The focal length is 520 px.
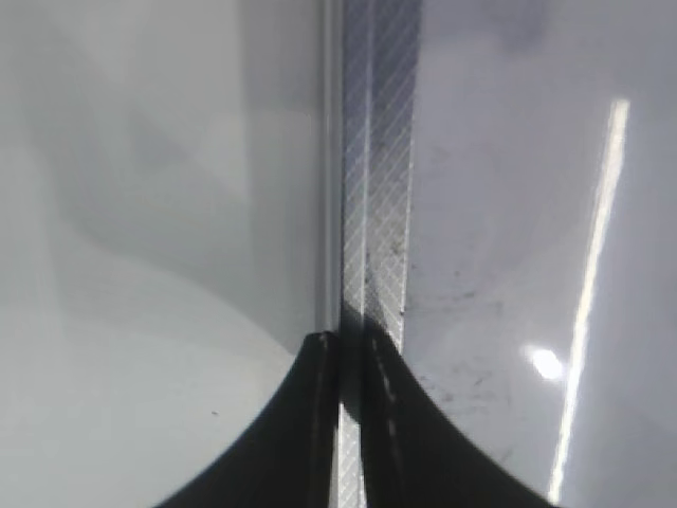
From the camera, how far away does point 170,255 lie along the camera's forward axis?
11.1 cm

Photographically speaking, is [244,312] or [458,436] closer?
[458,436]

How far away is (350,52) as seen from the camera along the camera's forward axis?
0.100m

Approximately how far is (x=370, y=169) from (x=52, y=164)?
0.199 ft

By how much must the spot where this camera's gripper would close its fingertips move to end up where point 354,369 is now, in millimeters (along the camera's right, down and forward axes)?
(1, -3, -9)

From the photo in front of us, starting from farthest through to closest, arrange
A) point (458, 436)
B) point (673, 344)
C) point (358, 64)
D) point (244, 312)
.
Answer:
point (673, 344)
point (244, 312)
point (358, 64)
point (458, 436)

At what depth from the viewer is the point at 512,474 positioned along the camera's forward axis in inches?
5.70

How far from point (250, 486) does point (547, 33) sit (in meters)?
0.099

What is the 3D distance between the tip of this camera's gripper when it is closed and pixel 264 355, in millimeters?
21

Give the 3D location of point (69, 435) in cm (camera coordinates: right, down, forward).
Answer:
(-6.1, 4.5, 11.9)

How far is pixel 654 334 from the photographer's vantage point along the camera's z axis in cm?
13.8

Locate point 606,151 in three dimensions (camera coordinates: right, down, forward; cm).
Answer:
(6.0, -1.9, 11.7)

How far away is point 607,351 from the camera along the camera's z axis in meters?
0.137

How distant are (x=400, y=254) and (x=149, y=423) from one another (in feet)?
0.235

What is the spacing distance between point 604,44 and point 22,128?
0.115 meters

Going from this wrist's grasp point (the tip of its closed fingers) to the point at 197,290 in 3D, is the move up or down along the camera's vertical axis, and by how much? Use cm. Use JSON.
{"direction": "up", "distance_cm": 2.0}

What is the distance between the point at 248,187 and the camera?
11.0cm

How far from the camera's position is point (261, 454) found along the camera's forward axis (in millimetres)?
73

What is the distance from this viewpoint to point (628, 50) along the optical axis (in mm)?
111

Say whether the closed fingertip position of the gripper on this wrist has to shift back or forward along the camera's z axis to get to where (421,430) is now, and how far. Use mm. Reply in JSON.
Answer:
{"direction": "back", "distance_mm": 42}

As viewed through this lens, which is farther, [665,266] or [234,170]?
[665,266]

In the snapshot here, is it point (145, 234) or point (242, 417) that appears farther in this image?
point (242, 417)

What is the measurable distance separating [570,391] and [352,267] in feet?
0.243

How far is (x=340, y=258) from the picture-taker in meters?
0.111

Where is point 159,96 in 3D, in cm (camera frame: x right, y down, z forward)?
(-3.4, -2.7, 9.9)

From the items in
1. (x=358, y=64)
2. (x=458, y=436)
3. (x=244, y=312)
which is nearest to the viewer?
(x=458, y=436)
